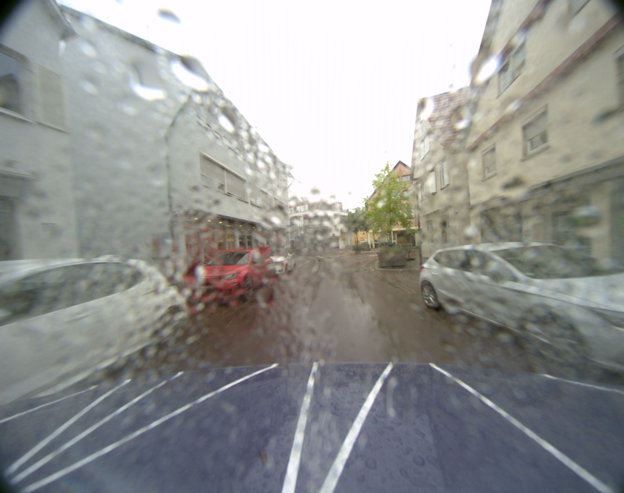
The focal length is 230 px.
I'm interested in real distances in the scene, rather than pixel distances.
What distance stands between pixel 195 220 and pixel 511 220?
13619 millimetres

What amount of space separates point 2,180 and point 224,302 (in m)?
4.89

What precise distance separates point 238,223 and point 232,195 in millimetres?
2163

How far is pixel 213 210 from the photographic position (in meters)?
10.8

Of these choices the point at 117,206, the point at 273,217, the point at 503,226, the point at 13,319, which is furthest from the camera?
the point at 273,217

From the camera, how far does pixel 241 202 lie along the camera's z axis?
13.5 metres

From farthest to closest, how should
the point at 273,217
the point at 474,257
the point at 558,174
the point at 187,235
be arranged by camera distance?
the point at 273,217
the point at 187,235
the point at 558,174
the point at 474,257

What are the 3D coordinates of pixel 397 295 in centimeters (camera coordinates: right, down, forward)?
(280, 160, 734)

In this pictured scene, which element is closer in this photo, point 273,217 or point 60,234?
point 60,234

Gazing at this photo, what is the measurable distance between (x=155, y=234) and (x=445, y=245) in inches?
641

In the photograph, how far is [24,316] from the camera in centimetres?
277

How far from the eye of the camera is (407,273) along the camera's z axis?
11772 mm

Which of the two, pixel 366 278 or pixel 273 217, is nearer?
pixel 366 278

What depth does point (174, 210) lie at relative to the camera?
31.7ft

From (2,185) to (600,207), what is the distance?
42.6ft

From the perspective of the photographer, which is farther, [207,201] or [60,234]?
[207,201]

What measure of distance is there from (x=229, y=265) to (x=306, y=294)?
3083 mm

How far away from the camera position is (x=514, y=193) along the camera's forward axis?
824 cm

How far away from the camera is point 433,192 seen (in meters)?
15.0

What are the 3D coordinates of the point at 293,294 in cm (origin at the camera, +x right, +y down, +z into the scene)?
(-64, 170, 789)

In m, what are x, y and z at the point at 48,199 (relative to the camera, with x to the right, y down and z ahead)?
(-6.15, -1.10, 5.38)

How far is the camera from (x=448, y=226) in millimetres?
13961

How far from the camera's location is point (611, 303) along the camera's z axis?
95.8 inches
